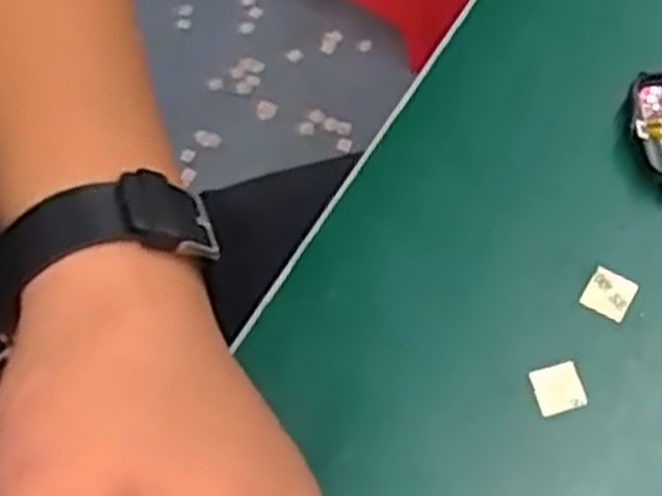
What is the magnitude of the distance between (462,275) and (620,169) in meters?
0.070

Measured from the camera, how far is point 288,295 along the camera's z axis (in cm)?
33.4

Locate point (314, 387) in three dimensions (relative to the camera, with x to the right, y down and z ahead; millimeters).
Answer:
(-5, 45, 321)

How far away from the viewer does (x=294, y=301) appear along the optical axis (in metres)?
0.333

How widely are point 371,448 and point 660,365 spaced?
0.098m

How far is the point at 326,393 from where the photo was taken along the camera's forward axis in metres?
0.320

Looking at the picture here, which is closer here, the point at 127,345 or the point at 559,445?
the point at 127,345

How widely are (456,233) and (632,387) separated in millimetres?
81

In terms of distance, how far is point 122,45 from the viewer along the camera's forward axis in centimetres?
34.3

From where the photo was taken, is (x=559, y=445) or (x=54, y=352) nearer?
(x=54, y=352)

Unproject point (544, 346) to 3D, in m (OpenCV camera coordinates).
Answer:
(0.070, 0.032, 0.320)

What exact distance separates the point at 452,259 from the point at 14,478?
16.0 centimetres

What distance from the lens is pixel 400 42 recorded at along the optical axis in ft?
3.903

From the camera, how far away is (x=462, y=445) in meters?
0.310

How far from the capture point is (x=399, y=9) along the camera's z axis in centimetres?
115.8

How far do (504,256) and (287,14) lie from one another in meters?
0.991

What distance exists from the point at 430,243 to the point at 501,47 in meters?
0.089

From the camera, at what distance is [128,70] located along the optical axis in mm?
338

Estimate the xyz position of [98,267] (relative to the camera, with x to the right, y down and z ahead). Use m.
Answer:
(-0.059, 0.005, 0.270)

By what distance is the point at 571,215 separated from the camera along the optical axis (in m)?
0.342
